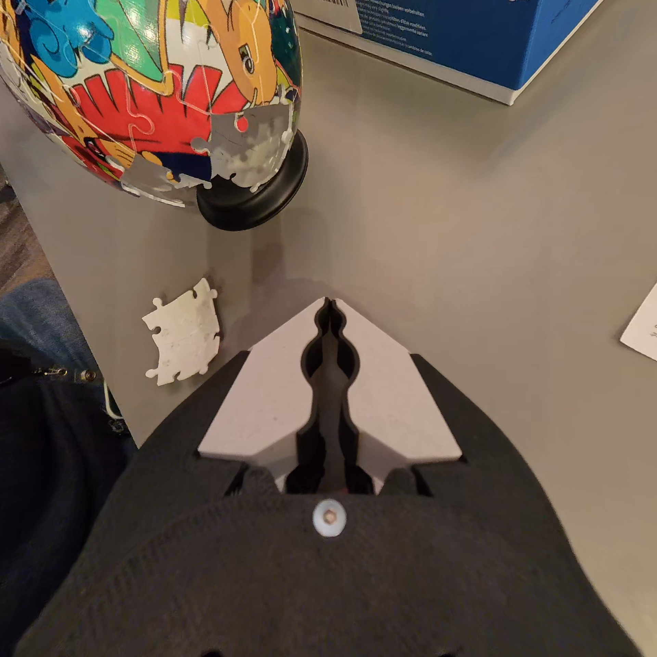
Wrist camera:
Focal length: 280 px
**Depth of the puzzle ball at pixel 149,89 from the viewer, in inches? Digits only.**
3.7

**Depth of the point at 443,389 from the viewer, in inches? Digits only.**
3.2

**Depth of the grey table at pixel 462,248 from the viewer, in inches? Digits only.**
5.6

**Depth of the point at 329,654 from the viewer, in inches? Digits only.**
1.4

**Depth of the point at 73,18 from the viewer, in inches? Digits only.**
3.2

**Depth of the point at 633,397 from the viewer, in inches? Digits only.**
4.2

